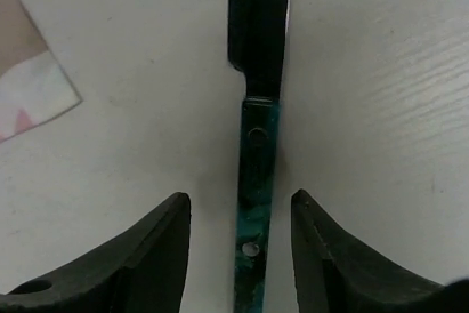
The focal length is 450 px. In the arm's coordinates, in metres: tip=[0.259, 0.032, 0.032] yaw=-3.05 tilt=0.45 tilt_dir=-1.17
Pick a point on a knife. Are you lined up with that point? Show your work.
Knife: pixel (256, 240)
Going straight down, the gripper lands at: (243, 187)
Gap right in the image ≈ 0.004 m
Gap up in the image ≈ -0.023 m
Image right, in the arm's axes = (cos(yaw), sin(yaw)) = (cos(-3.05), sin(-3.05)) = (-0.996, -0.091)
Image up, in the arm's axes = (-sin(yaw), cos(yaw)) = (0.091, -0.996)
Move = gap right × image right + gap up × image up = 0.004 × (-0.996, -0.091) + (-0.023) × (0.091, -0.996) = (-0.006, 0.023) m
New position = tip + move = (0.259, 0.032) + (-0.006, 0.023) = (0.253, 0.055) m
Length of the move = √((-0.006)² + 0.023²) = 0.024 m
Lined up (within 0.02 m)? 0.024 ≥ 0.02, so no
